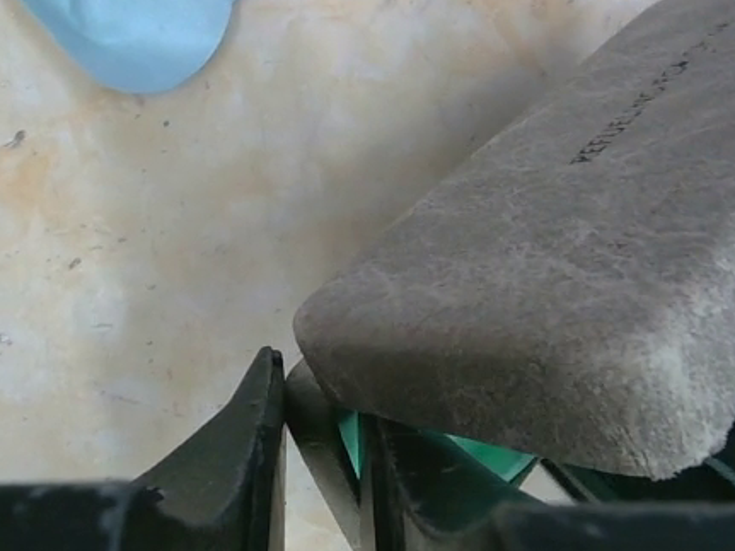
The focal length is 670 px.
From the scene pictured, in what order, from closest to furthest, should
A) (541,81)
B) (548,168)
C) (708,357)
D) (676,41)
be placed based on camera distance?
1. (708,357)
2. (548,168)
3. (676,41)
4. (541,81)

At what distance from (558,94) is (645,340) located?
0.10 meters

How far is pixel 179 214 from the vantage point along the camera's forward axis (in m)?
0.19

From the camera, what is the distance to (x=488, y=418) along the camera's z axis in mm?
89

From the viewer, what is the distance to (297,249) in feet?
0.67

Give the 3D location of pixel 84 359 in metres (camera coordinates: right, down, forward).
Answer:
(-0.082, 0.024, 0.186)

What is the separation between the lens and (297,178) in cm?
20.4

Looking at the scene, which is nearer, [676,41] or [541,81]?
[676,41]

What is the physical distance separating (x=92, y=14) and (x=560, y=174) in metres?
0.14

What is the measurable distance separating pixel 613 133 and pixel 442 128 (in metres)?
0.09

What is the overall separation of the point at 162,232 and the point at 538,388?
0.456 ft

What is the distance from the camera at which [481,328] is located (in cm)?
9.0

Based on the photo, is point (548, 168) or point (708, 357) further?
point (548, 168)

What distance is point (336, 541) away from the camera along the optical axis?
0.21 meters

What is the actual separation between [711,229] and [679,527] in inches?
2.62

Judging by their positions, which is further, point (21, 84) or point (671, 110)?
point (21, 84)

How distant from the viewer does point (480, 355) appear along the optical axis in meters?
0.09

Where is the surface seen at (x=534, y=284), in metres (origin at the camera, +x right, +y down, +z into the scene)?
(0.023, 0.001, 0.094)

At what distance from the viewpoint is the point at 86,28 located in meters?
0.18

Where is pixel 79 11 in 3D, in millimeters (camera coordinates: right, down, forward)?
(-81, -74, 181)

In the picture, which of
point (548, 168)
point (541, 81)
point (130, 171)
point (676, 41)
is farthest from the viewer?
point (541, 81)

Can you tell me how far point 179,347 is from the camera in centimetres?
19.4

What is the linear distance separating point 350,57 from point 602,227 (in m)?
0.13
